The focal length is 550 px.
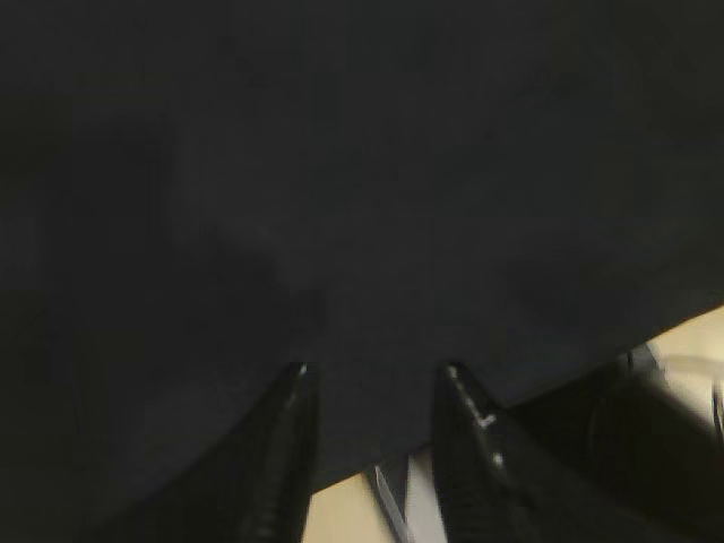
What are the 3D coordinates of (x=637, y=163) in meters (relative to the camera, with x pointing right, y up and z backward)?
(0.136, 0.044, -0.278)

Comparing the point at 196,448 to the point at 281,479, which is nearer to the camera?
the point at 281,479

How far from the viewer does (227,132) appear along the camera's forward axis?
26.7 centimetres

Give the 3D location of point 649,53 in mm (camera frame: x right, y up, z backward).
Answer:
(144, 100, -281)

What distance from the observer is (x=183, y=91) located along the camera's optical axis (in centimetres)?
26.6

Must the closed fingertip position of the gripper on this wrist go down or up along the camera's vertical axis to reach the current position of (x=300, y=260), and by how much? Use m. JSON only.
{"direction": "up", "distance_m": 0.032}

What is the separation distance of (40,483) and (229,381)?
9.4 centimetres

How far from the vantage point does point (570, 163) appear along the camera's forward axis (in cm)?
27.6

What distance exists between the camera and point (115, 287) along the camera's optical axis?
261mm

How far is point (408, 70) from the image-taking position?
273 mm

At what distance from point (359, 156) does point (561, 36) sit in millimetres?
117

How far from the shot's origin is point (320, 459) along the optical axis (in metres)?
0.262

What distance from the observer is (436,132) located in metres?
0.273

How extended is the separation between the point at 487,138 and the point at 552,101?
38 millimetres

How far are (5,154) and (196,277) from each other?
10.4cm

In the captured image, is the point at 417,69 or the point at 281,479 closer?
the point at 281,479

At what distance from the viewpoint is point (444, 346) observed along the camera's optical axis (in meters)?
0.268

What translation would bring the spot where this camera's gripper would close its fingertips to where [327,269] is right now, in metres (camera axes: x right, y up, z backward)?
(-0.019, 0.027, -0.148)

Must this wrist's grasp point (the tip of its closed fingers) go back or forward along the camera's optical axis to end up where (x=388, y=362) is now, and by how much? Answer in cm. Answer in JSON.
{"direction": "forward", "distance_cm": 14.7}

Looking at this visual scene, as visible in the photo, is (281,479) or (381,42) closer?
(281,479)

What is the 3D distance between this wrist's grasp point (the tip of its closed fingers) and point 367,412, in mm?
151

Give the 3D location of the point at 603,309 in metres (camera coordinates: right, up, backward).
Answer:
(0.118, -0.028, -0.273)

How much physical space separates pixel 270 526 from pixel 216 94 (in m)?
0.232

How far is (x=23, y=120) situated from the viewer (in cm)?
26.1

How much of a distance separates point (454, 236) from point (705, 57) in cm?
15.7
